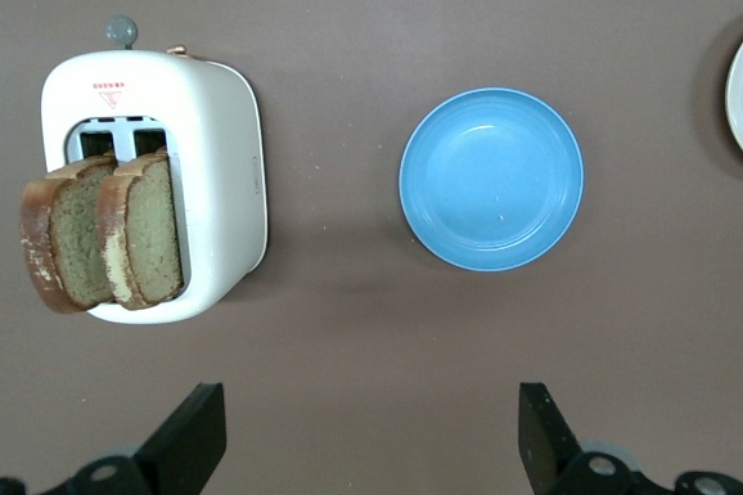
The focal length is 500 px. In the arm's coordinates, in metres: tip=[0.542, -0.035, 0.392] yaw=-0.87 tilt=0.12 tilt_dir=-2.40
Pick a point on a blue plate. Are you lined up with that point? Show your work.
Blue plate: pixel (491, 179)
Where the gripper would land: (394, 188)
Gap right in the image ≈ 0.108 m
Gap up in the image ≈ 0.008 m
Image right, in the arm's axes = (cos(yaw), sin(yaw)) = (cos(-0.87), sin(-0.87)) = (0.645, -0.764)
Image up, in the arm's axes = (-sin(yaw), cos(yaw)) = (0.764, 0.645)
Move = gap right * image right + gap up * image up = 0.108 * (0.645, -0.764) + 0.008 * (0.764, 0.645) = (0.076, -0.077) m
Goal = tip + move = (0.542, -0.035) + (0.076, -0.077) = (0.618, -0.112) m
Distance to move = sqrt(0.076^2 + (-0.077)^2) = 0.108 m
Lined up (within 0.02 m)? 0.108 >= 0.02, so no
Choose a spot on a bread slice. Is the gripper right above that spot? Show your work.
Bread slice: pixel (59, 237)
Where the gripper would land: (394, 188)
Gap right in the image ≈ -0.220 m
Gap up in the image ≈ 0.012 m (as if seen from straight overhead; perspective puts the point's pixel below the landing spot)
Image right, in the arm's axes = (cos(yaw), sin(yaw)) = (cos(-0.87), sin(-0.87)) = (0.645, -0.764)
Image up, in the arm's axes = (-sin(yaw), cos(yaw)) = (0.764, 0.645)
Move = gap right * image right + gap up * image up = -0.220 * (0.645, -0.764) + 0.012 * (0.764, 0.645) = (-0.133, 0.176) m
Goal = tip + move = (0.542, -0.035) + (-0.133, 0.176) = (0.409, 0.141) m
Distance to move = sqrt((-0.133)^2 + 0.176^2) = 0.221 m
Lined up (within 0.02 m)? 0.221 >= 0.02, so no
